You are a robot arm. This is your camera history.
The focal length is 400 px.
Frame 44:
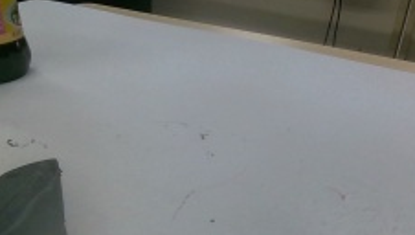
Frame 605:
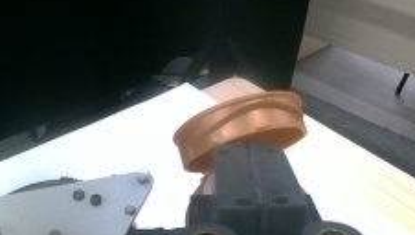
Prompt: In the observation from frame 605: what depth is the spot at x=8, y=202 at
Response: approx. 13.1 centimeters

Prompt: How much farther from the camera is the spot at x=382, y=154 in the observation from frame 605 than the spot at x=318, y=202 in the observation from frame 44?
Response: 128.1 centimeters

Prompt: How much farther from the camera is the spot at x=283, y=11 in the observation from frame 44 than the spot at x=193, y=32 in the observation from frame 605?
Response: 35.1 centimeters

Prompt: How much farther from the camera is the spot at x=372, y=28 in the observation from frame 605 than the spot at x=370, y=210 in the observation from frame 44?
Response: 127.3 centimeters

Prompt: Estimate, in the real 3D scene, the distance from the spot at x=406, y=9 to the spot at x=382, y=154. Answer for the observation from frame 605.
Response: approx. 52.0 centimeters

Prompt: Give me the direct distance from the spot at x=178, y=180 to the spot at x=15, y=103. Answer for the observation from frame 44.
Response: approx. 17.3 centimeters

